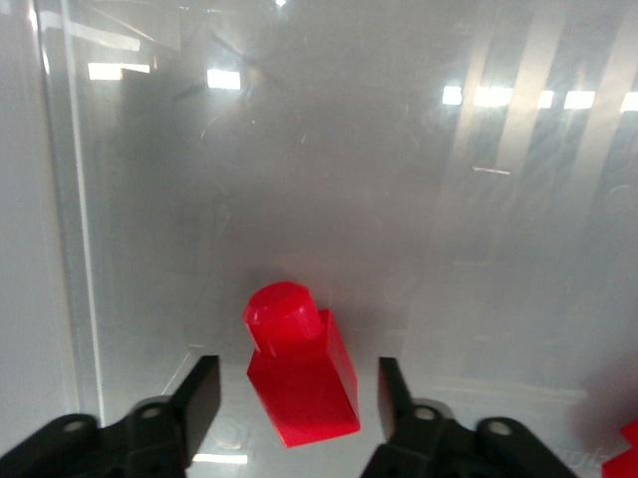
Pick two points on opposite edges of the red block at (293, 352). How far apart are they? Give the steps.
Actual size ≈ 6.0 cm
Edges: (271, 284), (323, 440)
Size in pixels = sqrt((323 - 271)^2 + (440 - 284)^2) = 164 px
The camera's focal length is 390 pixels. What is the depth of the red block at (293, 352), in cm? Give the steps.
Depth = focal length * actual size / size in pixels = 390 * 6.0 / 164 = 14.3 cm
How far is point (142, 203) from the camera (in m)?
0.15
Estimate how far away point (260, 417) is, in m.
0.19
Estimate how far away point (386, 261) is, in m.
0.15
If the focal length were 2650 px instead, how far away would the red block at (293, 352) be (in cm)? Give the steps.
Depth = focal length * actual size / size in pixels = 2650 * 6.0 / 164 = 97.0 cm
